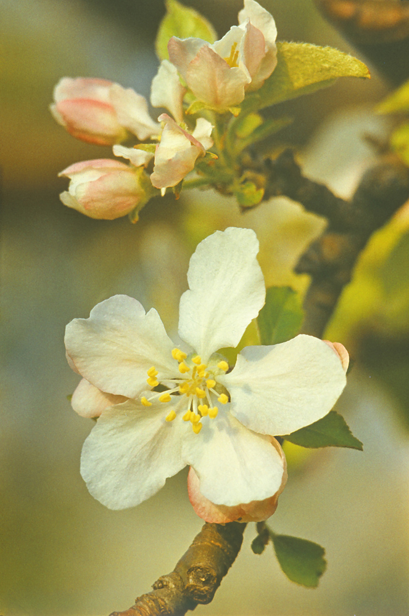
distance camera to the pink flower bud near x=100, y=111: 11.7 cm
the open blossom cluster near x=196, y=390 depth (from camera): 9.5 cm
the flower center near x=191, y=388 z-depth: 9.6 cm
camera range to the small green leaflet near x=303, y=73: 11.1 cm
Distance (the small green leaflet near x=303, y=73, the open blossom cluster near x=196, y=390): 5.5 cm
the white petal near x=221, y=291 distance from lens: 9.6 cm
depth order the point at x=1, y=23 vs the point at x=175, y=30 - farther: The point at x=1, y=23
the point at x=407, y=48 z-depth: 14.6 cm
